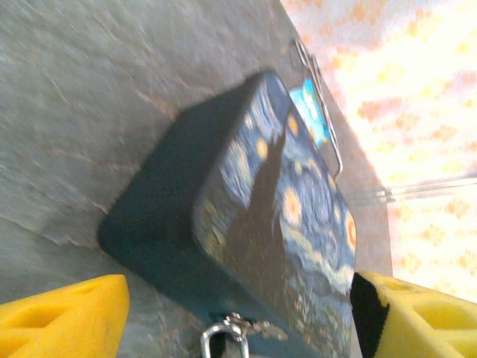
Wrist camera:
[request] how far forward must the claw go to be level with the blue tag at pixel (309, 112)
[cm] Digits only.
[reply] 32.2
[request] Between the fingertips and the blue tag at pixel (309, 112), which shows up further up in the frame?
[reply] the blue tag at pixel (309, 112)
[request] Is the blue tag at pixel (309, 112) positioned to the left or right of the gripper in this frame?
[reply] right
